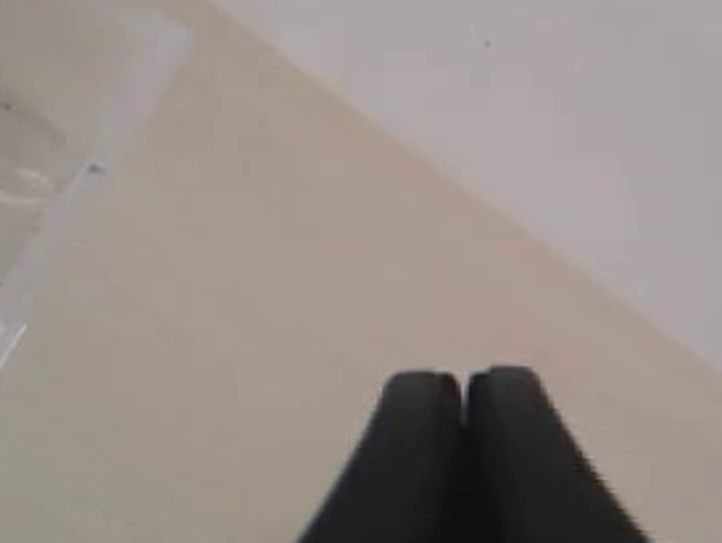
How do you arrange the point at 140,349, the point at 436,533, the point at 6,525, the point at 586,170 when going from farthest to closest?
the point at 586,170
the point at 140,349
the point at 6,525
the point at 436,533

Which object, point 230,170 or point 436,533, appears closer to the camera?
point 436,533

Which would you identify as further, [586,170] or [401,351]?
[586,170]

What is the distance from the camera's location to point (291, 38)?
0.70m

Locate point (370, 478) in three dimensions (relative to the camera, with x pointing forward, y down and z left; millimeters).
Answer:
(98, 15, -1)

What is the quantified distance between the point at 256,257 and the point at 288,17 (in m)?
0.19

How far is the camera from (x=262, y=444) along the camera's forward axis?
0.47 metres

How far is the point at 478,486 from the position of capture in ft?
0.33

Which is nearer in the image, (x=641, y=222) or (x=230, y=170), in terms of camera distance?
(x=230, y=170)

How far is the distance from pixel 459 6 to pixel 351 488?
0.60 m

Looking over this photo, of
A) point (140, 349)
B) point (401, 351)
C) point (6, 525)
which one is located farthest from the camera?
point (401, 351)

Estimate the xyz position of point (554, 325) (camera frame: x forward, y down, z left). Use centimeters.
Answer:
(69.2, 2.9, -10.3)

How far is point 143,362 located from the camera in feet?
1.52

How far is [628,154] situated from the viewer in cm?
70.1

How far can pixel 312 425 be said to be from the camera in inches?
19.66

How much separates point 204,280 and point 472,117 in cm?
24.2

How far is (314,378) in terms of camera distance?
1.713 ft

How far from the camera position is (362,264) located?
60.9 centimetres

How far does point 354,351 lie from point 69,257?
13.1cm

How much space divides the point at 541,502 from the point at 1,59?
17.46 inches

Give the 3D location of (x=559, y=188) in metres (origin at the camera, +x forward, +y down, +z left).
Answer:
(0.724, -0.046, -0.112)

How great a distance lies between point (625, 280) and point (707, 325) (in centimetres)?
5.5

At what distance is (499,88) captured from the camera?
0.69 m
